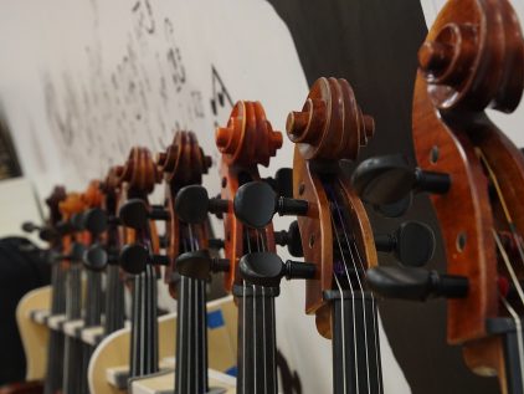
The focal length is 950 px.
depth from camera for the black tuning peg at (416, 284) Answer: 50.9 cm.
